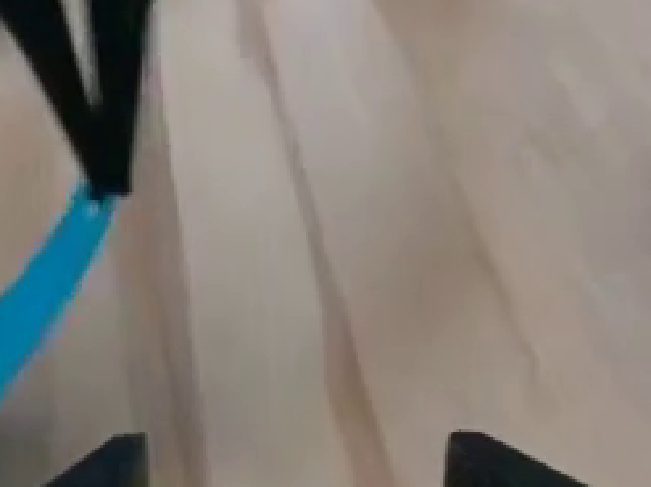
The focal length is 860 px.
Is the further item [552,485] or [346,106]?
[346,106]

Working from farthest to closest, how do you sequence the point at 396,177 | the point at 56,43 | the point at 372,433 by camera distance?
the point at 396,177, the point at 372,433, the point at 56,43

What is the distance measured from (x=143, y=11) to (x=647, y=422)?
0.512 feet

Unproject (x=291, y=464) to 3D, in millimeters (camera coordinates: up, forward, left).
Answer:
(-58, 223, 9)

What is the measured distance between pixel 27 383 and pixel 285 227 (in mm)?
96

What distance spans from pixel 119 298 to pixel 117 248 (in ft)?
0.07

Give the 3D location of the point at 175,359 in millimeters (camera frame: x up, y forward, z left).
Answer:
(-35, 252, 45)

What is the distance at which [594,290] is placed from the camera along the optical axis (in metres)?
0.25

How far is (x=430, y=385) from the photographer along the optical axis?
0.23 meters

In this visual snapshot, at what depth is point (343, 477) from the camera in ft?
0.72

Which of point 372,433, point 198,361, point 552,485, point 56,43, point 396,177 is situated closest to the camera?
point 552,485

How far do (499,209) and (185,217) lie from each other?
0.336 ft

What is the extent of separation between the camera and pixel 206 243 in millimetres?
283

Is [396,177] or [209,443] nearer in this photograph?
[209,443]

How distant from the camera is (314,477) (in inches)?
8.65

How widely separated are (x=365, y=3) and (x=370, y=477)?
213 millimetres

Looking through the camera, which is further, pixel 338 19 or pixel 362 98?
pixel 338 19

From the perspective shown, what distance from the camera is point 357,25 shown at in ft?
1.16

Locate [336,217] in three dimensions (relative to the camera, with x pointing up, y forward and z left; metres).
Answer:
(0.008, 0.283, -0.002)

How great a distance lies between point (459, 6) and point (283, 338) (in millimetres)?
167

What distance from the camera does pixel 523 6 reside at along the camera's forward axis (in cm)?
34.5

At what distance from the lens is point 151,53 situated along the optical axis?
36.5 centimetres

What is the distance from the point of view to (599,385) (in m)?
0.23
